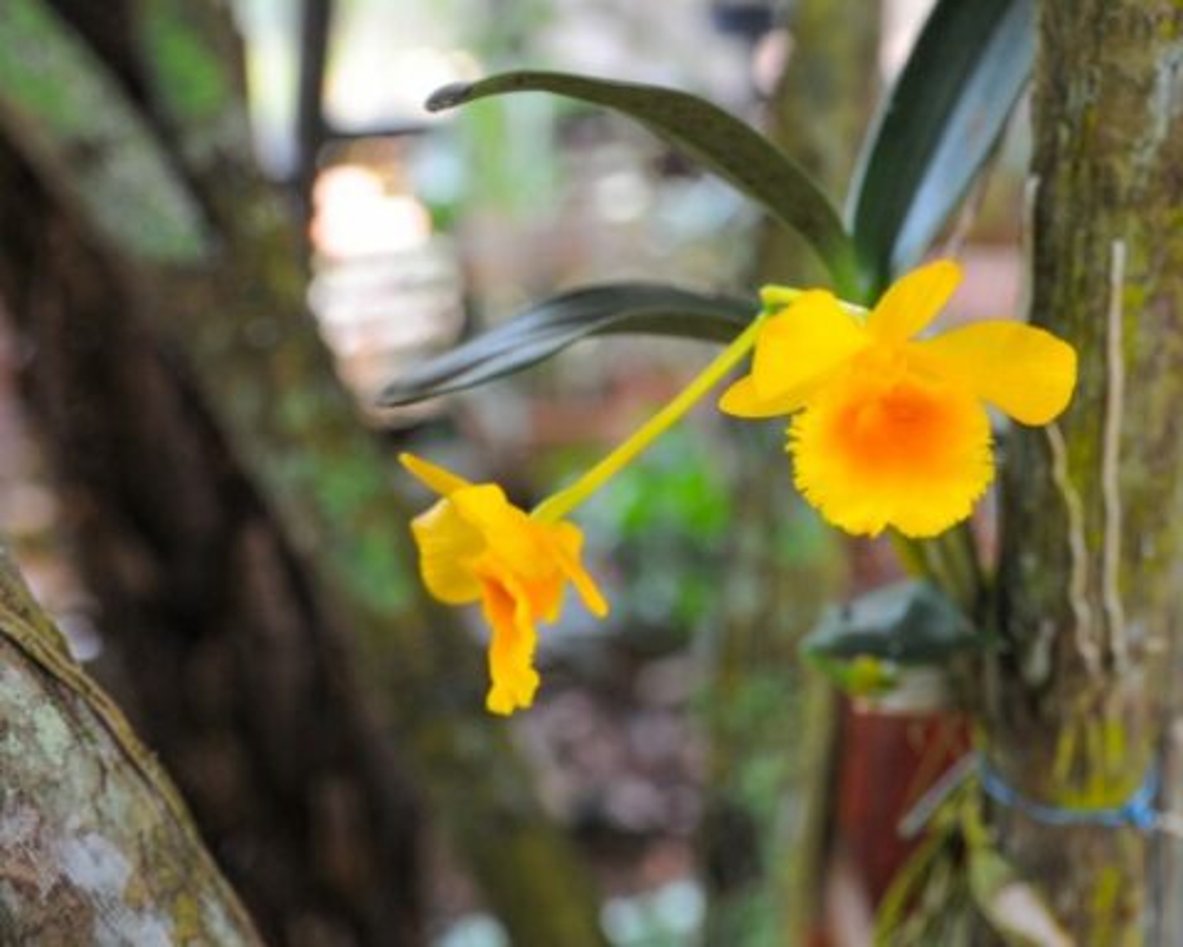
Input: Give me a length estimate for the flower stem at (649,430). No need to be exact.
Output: about 5 cm
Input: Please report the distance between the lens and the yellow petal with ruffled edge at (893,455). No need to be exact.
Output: about 33 cm
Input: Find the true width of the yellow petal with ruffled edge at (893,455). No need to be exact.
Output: about 3 cm
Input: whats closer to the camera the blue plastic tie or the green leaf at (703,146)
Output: the green leaf
